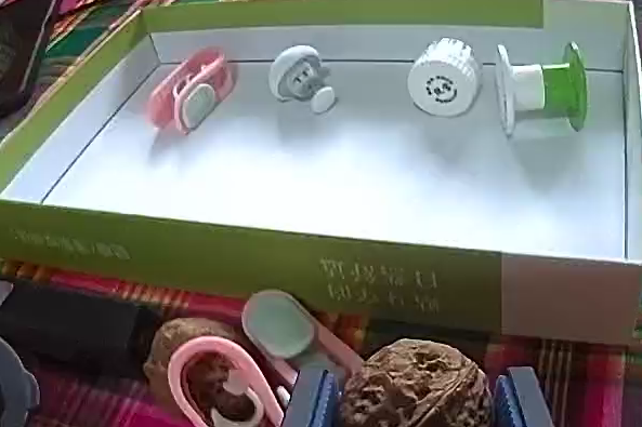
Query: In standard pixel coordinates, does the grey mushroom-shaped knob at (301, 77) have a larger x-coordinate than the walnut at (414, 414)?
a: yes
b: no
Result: b: no
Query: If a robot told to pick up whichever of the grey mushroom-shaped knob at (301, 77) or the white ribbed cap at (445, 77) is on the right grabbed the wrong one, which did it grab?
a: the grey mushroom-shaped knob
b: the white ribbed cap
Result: a: the grey mushroom-shaped knob
